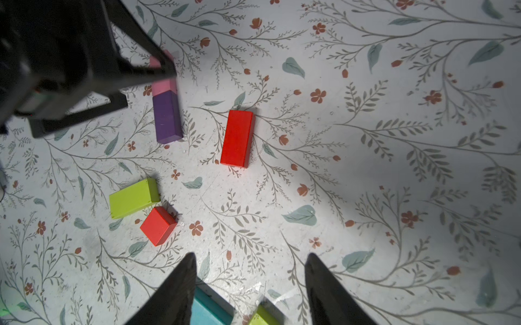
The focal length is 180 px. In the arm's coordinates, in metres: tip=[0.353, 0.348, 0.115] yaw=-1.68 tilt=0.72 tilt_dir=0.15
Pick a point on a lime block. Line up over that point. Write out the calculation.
Lime block: at (133, 198)
Where the gripper would land: (275, 233)
Error right in the image ≈ -0.170 m
Error up in the image ≈ 0.034 m
Image right, in the arm's axes = (cos(yaw), sin(yaw)) = (cos(-1.68), sin(-1.68)) = (-0.109, -0.994)
Image up, in the arm's axes = (-sin(yaw), cos(yaw)) = (0.994, -0.109)
Move = error right × image right + error up × image up = -0.170 × (-0.109, -0.994) + 0.034 × (0.994, -0.109) = (0.052, 0.165) m
Goal = tip + move = (0.353, 0.348) + (0.052, 0.165) = (0.405, 0.513) m
Length of the move = √(0.052² + 0.165²) = 0.173 m
Already lined up (within 0.02 m)? 0.173 ≥ 0.02, so no
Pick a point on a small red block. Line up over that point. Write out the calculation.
Small red block: at (158, 225)
Where the gripper would land: (275, 233)
Error right in the image ≈ -0.131 m
Error up in the image ≈ 0.005 m
Image right, in the arm's axes = (cos(yaw), sin(yaw)) = (cos(-1.68), sin(-1.68)) = (-0.109, -0.994)
Image up, in the arm's axes = (-sin(yaw), cos(yaw)) = (0.994, -0.109)
Move = error right × image right + error up × image up = -0.131 × (-0.109, -0.994) + 0.005 × (0.994, -0.109) = (0.019, 0.130) m
Goal = tip + move = (0.353, 0.348) + (0.019, 0.130) = (0.372, 0.478) m
Length of the move = √(0.019² + 0.130²) = 0.131 m
Already lined up (within 0.02 m)? 0.131 ≥ 0.02, so no
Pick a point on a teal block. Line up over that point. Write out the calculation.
Teal block: at (209, 309)
Where the gripper would land: (275, 233)
Error right in the image ≈ -0.066 m
Error up in the image ≈ -0.070 m
Image right, in the arm's axes = (cos(yaw), sin(yaw)) = (cos(-1.68), sin(-1.68)) = (-0.109, -0.994)
Image up, in the arm's axes = (-sin(yaw), cos(yaw)) = (0.994, -0.109)
Move = error right × image right + error up × image up = -0.066 × (-0.109, -0.994) + (-0.070) × (0.994, -0.109) = (-0.062, 0.073) m
Goal = tip + move = (0.353, 0.348) + (-0.062, 0.073) = (0.291, 0.421) m
Length of the move = √((-0.062)² + 0.073²) = 0.096 m
Already lined up (within 0.02 m)? 0.096 ≥ 0.02, so no
